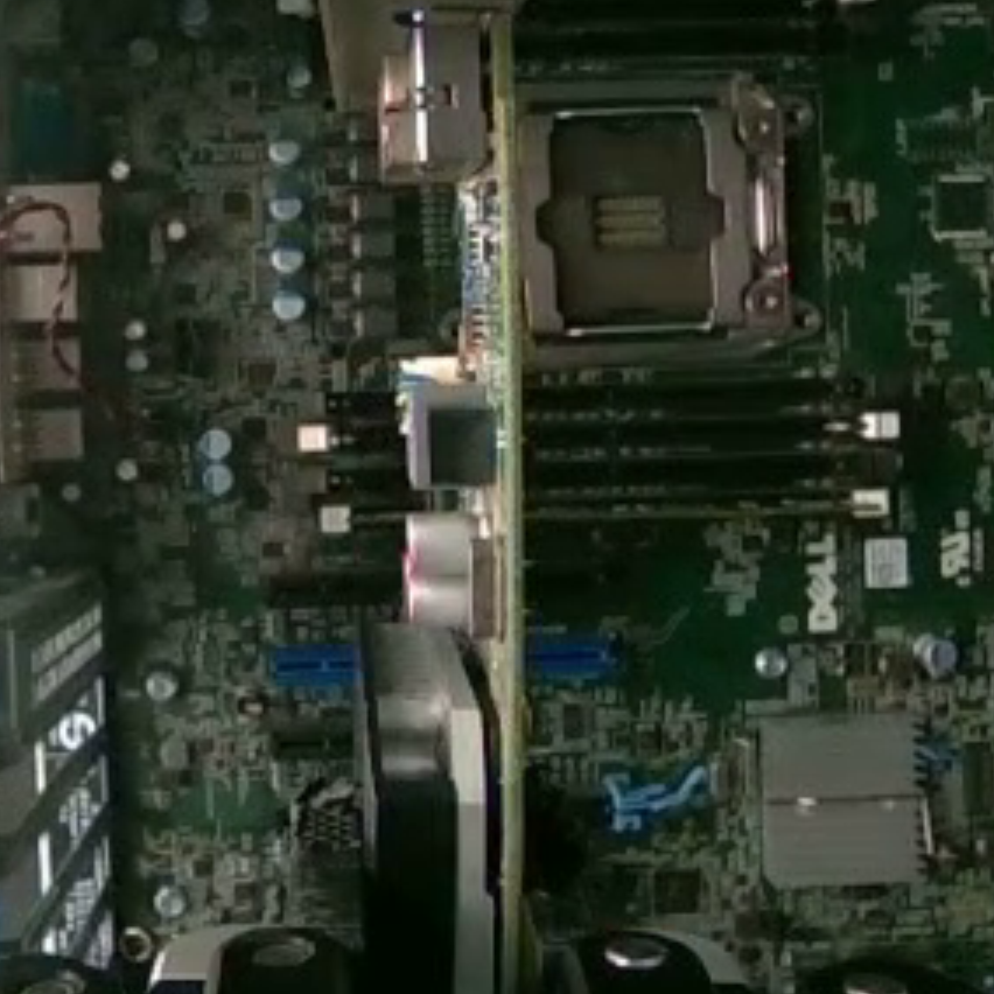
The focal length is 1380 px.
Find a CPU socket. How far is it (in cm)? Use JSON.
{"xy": [649, 183], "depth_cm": 37.0}
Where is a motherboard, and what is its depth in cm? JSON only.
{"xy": [820, 281], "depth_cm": 37.3}
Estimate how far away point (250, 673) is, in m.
0.37
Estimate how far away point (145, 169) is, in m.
0.37
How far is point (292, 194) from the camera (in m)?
0.37
